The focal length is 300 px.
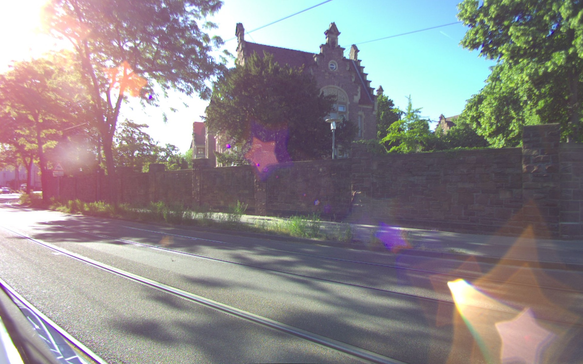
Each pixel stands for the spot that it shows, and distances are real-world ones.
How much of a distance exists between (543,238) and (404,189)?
354 centimetres

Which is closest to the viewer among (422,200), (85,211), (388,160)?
(422,200)

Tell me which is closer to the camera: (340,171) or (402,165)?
(402,165)

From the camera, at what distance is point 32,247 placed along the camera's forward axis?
7615mm

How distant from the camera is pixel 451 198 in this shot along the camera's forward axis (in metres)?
8.79

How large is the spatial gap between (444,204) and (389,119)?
5802cm

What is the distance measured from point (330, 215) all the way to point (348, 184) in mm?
1307

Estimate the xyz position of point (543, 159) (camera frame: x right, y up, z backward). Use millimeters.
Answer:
(6301, 525, -7428)

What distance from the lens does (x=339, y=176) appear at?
36.2 feet

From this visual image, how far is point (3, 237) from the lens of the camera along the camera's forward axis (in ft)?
30.3

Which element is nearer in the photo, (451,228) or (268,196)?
(451,228)

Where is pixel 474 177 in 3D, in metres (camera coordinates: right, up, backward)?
(5.20, 0.10, -8.41)

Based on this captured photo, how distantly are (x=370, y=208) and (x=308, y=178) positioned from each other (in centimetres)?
280

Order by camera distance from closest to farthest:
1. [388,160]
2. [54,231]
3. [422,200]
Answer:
[422,200]
[388,160]
[54,231]

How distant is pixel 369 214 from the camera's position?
10.2 meters

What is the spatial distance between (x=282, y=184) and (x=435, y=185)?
5899mm

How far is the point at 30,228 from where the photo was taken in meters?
11.3

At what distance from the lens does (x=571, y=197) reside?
23.6ft

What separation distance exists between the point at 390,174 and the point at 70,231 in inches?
448

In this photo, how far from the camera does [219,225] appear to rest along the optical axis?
1058 centimetres

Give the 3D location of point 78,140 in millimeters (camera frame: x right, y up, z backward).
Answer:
(-25089, 4748, -36490)

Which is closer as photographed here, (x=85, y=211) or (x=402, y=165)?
(x=402, y=165)

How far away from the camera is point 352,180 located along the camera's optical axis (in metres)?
10.8
